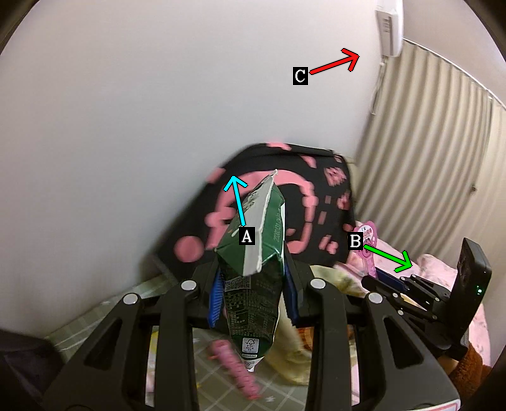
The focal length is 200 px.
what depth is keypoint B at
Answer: 119.1 cm.
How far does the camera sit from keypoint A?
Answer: 34.5 cm.
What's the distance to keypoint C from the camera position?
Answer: 65.1 cm.
